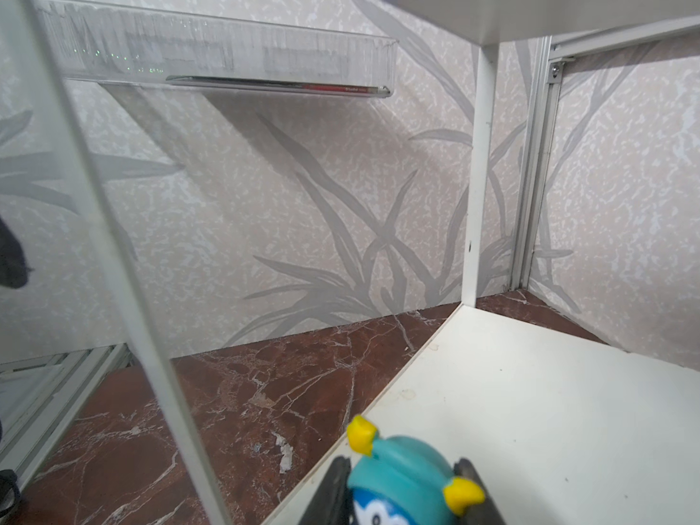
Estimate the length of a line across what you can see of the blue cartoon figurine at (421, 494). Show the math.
True span ≈ 3.1 cm
Edge pixels: (352, 494), (484, 494)
Apparent span = 484 - 352 = 132 px
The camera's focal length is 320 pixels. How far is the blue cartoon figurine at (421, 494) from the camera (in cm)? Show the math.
Distance = focal length * true span / apparent span = 320 * 3.1 / 132 = 7.5 cm
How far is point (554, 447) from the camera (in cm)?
14.5
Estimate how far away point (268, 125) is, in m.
0.467
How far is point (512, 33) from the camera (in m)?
0.169
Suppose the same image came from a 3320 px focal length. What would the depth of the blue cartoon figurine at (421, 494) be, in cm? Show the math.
Distance = focal length * true span / apparent span = 3320 * 3.1 / 132 = 78.0 cm
